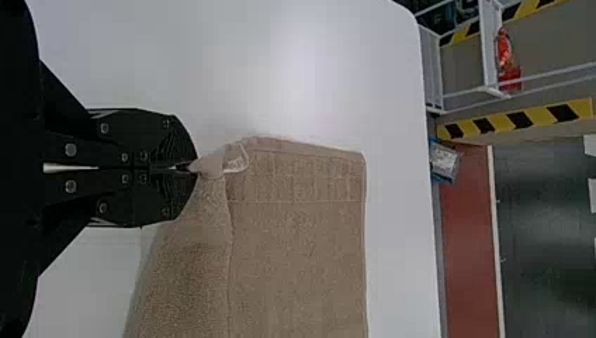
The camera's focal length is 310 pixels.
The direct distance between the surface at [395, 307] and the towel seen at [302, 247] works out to 20.8 cm.
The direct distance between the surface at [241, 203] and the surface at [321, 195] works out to 10.8 cm.
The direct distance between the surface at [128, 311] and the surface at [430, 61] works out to 218.8 cm.
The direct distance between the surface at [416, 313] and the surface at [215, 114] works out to 43.2 cm.
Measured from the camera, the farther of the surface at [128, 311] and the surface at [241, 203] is the surface at [241, 203].
